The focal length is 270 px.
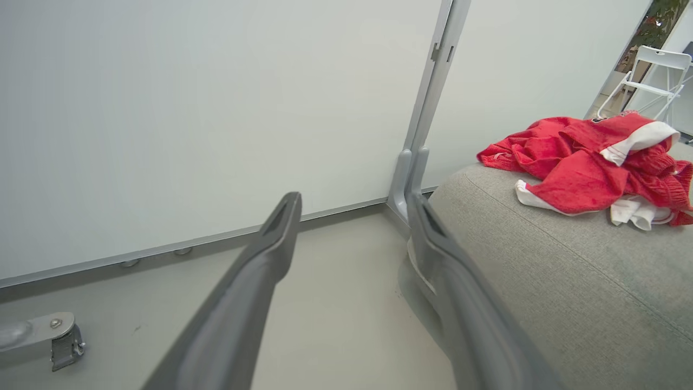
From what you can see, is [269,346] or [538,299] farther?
[269,346]

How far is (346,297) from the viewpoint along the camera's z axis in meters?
0.619

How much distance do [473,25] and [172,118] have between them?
2.230 feet

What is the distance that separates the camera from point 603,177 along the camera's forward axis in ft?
1.133

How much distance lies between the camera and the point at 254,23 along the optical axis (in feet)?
1.383

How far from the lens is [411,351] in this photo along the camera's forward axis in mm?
539

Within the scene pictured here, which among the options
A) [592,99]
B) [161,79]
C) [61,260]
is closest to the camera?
[161,79]

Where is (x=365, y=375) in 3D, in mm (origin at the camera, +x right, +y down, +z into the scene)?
(35, 323, 489)

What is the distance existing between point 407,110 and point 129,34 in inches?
22.10

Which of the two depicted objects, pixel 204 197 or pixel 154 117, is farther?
pixel 204 197

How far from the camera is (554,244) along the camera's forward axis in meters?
0.348

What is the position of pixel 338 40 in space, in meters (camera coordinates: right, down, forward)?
(-0.017, -0.316, 0.497)

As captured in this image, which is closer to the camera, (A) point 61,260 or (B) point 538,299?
(B) point 538,299

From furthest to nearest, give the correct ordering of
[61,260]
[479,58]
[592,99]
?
[592,99]
[479,58]
[61,260]

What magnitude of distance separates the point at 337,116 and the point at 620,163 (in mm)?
488

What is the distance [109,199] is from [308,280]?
1.430 ft

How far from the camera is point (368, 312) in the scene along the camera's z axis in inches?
23.45

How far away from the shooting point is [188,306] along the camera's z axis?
54.5 centimetres

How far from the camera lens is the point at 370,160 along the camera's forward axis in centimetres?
70.7

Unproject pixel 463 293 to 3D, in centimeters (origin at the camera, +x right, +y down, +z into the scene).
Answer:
(3.2, 2.5, 7.2)

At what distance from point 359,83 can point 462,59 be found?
292mm

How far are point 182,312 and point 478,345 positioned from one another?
0.631 m

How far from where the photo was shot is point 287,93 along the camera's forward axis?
20.17 inches
